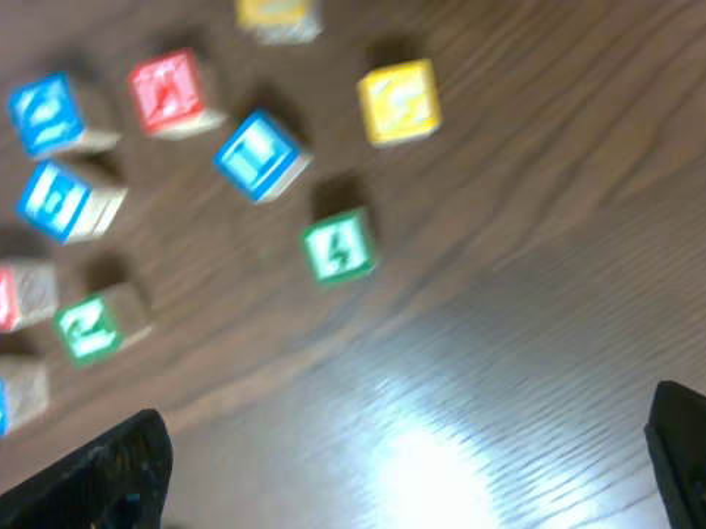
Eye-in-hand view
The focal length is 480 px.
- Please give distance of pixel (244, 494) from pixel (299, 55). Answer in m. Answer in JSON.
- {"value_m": 0.260}
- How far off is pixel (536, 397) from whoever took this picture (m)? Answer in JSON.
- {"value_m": 0.266}
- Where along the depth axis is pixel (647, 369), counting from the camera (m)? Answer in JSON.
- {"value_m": 0.255}
